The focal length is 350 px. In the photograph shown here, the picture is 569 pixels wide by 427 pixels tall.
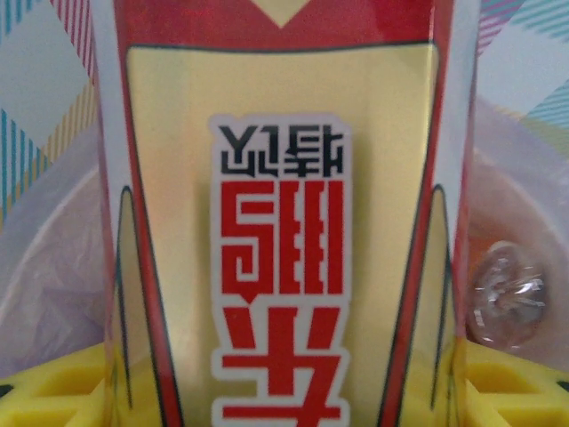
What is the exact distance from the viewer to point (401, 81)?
54 millimetres

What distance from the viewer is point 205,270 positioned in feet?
0.175

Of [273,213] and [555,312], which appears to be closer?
[273,213]

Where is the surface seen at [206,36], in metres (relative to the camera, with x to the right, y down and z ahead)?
(-0.011, -0.028, 0.054)

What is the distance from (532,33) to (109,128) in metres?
0.388

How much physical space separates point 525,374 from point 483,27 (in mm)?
352

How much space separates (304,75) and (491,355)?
6.7 centimetres

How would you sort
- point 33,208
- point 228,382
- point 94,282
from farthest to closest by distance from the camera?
point 94,282
point 33,208
point 228,382

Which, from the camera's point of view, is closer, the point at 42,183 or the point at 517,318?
the point at 42,183

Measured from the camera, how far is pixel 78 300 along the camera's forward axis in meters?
0.153

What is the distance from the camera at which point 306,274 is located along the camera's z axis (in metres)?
0.054

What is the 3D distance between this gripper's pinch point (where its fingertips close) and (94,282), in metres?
0.111

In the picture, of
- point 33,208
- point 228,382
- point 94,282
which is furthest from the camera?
point 94,282

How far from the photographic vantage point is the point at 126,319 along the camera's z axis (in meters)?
0.056

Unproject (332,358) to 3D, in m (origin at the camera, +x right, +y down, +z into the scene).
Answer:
(0.008, 0.022, 0.053)

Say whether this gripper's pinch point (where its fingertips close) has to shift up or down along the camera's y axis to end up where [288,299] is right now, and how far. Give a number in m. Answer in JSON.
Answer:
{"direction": "up", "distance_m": 0.022}

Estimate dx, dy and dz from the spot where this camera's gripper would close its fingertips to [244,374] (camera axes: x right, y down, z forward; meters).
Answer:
(-0.006, -0.011, -0.040)

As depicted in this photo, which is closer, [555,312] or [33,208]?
[33,208]

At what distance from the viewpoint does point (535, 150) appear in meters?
0.176

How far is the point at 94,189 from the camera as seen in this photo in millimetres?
156

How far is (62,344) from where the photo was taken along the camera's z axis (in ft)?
0.471

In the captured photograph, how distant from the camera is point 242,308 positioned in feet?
0.174

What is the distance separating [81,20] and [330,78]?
1.111ft

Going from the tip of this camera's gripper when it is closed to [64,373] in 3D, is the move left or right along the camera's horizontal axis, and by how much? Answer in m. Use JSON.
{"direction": "left", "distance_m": 0.044}

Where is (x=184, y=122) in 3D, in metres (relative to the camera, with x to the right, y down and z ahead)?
(-0.015, -0.014, 0.054)

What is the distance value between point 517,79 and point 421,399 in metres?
0.405

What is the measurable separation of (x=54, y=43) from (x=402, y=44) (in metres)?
0.321
